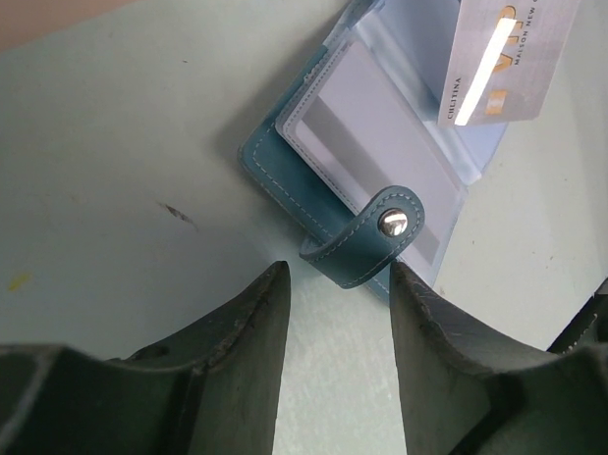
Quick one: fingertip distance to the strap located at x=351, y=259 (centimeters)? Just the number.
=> 1.3
